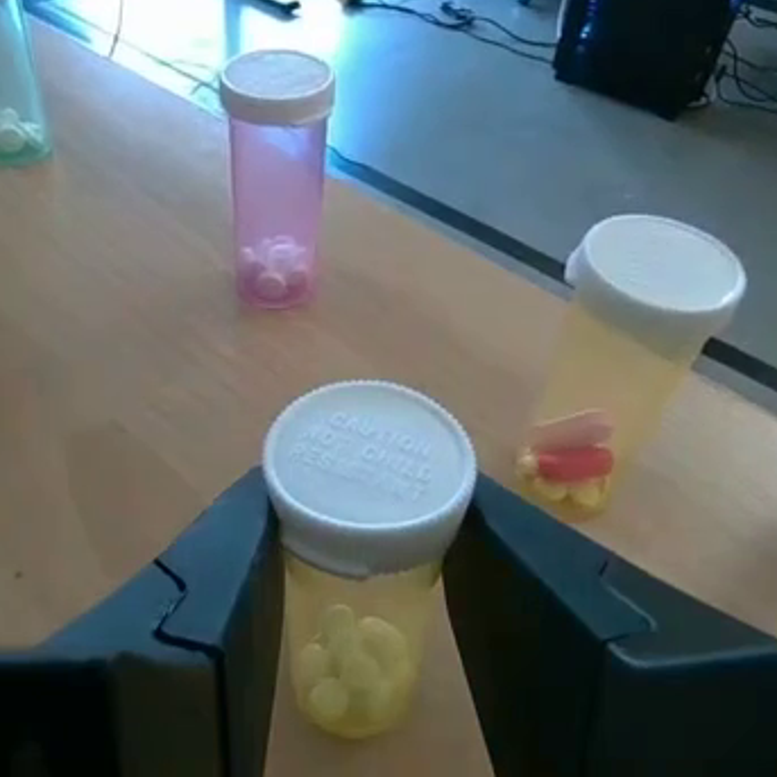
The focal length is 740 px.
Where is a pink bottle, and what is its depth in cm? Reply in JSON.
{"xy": [277, 82], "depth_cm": 16.2}
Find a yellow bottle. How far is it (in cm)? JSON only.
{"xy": [368, 447], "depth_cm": 9.2}
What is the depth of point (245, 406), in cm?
17.7
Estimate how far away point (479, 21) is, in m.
2.81
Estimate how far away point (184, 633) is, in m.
0.06
